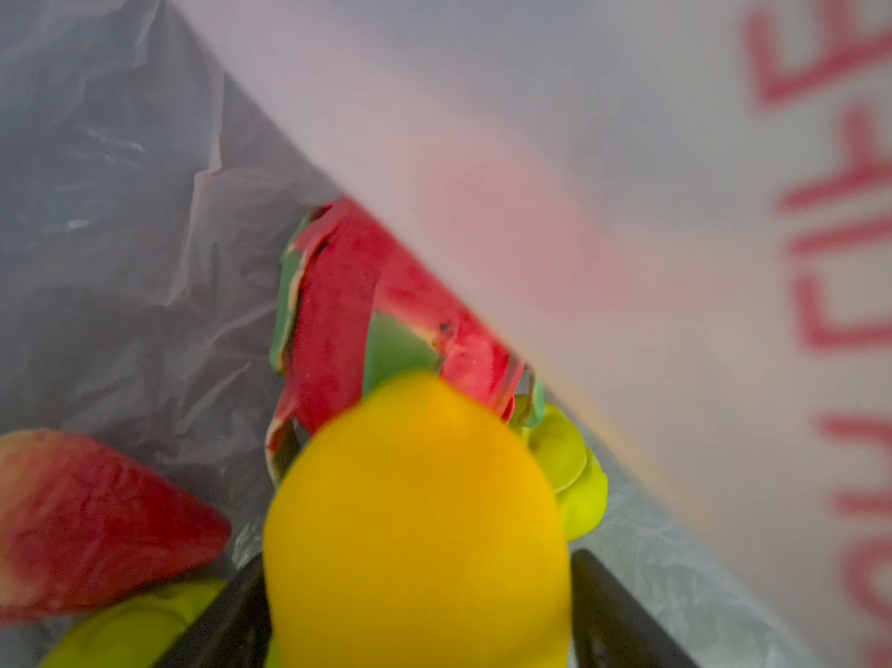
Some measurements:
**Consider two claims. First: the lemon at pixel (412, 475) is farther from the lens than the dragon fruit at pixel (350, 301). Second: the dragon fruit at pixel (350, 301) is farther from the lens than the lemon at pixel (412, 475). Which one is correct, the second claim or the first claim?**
The second claim.

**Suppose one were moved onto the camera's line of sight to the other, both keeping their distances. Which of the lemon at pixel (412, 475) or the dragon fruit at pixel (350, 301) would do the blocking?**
The lemon.

